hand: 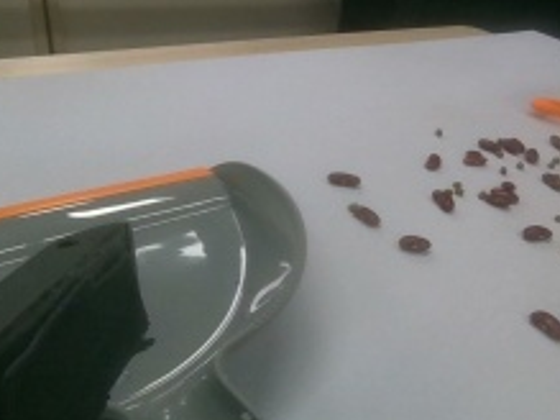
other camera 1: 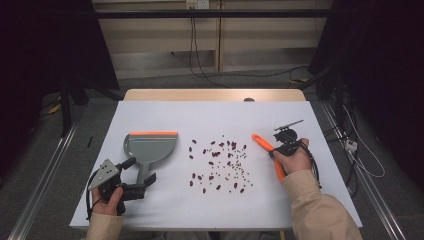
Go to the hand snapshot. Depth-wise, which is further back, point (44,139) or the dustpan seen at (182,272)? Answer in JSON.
{"value": "point (44,139)"}
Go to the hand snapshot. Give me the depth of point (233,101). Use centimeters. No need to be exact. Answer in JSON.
{"value_cm": 39}
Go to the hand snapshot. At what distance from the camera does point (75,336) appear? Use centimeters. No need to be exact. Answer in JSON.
{"value_cm": 8}
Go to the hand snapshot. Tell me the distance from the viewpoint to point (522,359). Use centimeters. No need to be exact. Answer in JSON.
{"value_cm": 20}
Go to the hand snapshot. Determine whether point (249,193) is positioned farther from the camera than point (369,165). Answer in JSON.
{"value": false}
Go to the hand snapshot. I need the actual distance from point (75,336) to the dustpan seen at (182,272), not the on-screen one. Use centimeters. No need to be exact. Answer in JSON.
{"value_cm": 16}
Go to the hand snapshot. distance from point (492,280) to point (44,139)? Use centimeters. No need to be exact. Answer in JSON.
{"value_cm": 25}
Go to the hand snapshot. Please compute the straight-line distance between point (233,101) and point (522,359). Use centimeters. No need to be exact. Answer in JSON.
{"value_cm": 26}
